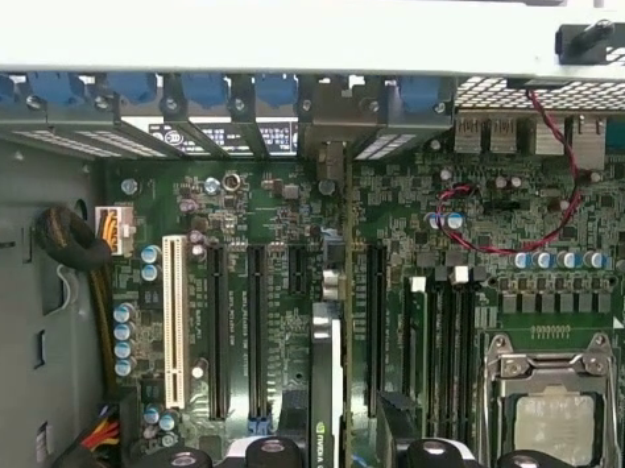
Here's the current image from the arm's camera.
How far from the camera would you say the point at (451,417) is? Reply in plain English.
27.2 centimetres, roughly.
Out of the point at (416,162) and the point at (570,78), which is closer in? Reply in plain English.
The point at (570,78), by the look of it.
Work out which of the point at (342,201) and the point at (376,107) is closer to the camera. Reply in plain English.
That's the point at (376,107).
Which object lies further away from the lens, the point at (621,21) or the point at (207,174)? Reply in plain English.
Looks like the point at (207,174).
